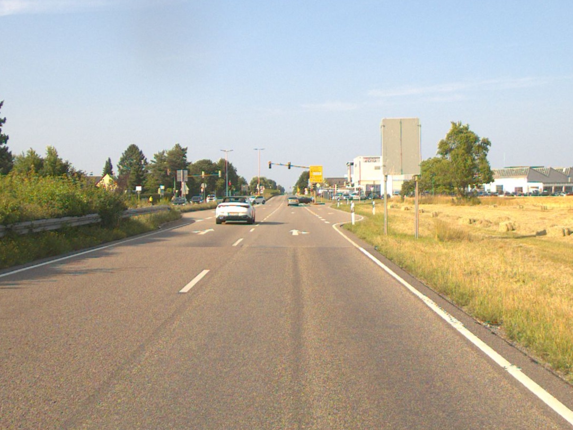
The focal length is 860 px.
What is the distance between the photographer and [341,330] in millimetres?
9794

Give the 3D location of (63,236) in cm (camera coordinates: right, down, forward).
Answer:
(-620, 56, 2402)

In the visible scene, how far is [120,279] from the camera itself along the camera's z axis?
605 inches

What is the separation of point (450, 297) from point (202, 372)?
21.6 ft

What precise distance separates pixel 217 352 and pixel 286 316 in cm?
245

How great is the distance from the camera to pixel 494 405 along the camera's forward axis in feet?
20.6

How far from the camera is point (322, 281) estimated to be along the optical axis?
49.7 feet

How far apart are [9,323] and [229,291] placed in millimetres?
4243

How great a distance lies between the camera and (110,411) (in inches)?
240

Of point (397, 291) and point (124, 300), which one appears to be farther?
point (397, 291)

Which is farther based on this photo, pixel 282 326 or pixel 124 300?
pixel 124 300

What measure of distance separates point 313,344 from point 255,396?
2.24m

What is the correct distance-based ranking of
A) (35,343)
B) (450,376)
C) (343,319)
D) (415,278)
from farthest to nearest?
(415,278) > (343,319) > (35,343) > (450,376)

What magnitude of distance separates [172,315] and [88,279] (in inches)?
194

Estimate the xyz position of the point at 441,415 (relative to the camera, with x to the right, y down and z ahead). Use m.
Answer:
(1.08, 1.34, 6.01)

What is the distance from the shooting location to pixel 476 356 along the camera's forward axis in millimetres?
8261

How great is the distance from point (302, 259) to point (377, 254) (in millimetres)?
2696

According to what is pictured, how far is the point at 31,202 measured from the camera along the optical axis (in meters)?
24.4

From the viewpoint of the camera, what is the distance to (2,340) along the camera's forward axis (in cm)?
897

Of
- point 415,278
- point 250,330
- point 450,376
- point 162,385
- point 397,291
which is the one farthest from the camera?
point 415,278

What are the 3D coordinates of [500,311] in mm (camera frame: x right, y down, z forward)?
(2817, 1210, 11245)

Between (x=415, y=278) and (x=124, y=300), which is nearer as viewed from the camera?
(x=124, y=300)

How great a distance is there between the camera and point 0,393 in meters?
6.65
